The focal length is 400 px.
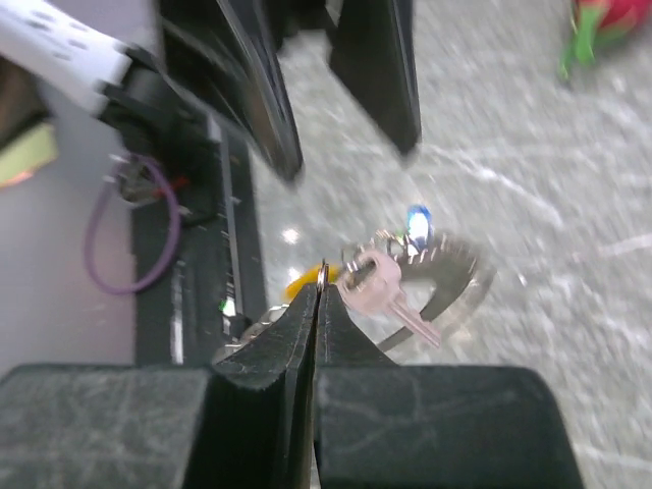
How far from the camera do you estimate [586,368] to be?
34.5 cm

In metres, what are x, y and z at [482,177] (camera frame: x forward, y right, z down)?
(0.433, 0.161, -0.070)

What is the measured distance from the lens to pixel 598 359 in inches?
13.60

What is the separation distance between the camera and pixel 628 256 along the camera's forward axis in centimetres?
37.3

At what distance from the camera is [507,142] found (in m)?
0.443

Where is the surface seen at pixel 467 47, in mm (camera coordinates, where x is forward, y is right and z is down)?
(507, 170, -249)

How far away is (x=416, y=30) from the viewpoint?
53.6 cm

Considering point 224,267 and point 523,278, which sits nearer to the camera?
point 523,278

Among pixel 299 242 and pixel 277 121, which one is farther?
pixel 299 242

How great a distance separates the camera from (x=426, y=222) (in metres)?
0.427

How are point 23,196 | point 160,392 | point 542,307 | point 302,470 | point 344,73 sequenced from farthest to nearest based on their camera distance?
point 23,196 → point 542,307 → point 344,73 → point 302,470 → point 160,392

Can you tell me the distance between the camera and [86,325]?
1.503ft

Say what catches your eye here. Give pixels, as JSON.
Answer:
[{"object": "silver key", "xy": [386, 293]}, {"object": "keyring", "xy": [453, 276]}]

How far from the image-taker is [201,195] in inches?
19.26

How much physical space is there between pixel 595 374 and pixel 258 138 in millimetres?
356

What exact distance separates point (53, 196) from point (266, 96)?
0.556 m

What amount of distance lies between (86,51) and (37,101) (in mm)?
334

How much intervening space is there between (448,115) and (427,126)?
2.9 cm
